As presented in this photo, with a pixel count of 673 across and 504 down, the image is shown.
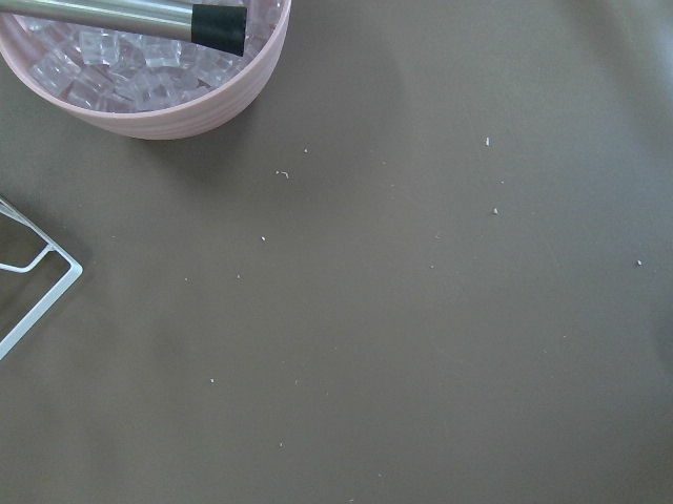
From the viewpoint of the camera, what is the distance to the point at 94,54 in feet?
1.133

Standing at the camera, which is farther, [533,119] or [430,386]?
[533,119]

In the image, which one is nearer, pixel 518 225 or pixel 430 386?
pixel 430 386

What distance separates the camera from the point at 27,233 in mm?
374

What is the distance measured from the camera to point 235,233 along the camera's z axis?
0.376 m

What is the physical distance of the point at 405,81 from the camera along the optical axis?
40.9cm

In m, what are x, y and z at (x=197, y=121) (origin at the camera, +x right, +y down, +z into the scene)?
(-0.092, -0.089, 0.324)

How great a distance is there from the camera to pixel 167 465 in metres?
0.335

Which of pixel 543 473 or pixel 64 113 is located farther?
pixel 64 113

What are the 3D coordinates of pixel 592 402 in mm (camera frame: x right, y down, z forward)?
(181, 105, 346)

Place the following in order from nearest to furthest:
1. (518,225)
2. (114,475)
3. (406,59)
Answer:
(114,475), (518,225), (406,59)

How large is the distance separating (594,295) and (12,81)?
0.501 metres

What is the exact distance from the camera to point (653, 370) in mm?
351

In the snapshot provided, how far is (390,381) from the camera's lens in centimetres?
34.9

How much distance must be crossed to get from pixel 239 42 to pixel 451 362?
0.879ft

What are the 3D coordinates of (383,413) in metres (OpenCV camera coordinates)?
(0.033, 0.111, 0.344)

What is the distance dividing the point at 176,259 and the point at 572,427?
31.1 centimetres

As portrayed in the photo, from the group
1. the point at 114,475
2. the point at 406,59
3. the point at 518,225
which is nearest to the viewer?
the point at 114,475

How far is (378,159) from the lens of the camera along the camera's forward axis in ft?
1.286

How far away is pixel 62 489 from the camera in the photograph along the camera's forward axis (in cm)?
33.1

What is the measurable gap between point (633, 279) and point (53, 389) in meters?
0.433

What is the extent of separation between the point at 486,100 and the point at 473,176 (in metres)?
0.070

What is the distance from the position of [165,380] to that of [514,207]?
0.958ft
